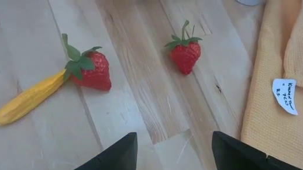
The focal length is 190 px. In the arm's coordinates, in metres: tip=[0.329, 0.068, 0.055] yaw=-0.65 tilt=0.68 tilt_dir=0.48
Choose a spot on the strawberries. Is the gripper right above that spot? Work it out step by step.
Strawberries: at (94, 69)
Spot straight below the gripper: (142, 144)
Offset right in the image ≈ -0.048 m
Offset up in the image ≈ 0.055 m
Image right, in the arm's axes = (cos(yaw), sin(yaw)) = (cos(-0.65), sin(-0.65)) = (0.796, -0.605)
Image up, in the arm's axes = (-sin(yaw), cos(yaw)) = (0.605, 0.796)
Move = offset right × image right + offset up × image up = -0.048 × (0.796, -0.605) + 0.055 × (0.605, 0.796) = (-0.005, 0.073) m
Goal = tip + move = (0.329, 0.068) + (-0.005, 0.073) = (0.324, 0.141) m
Length of the move = √((-0.005)² + 0.073²) = 0.073 m
Lined up (within 0.02 m)? 0.073 ≥ 0.02, so no
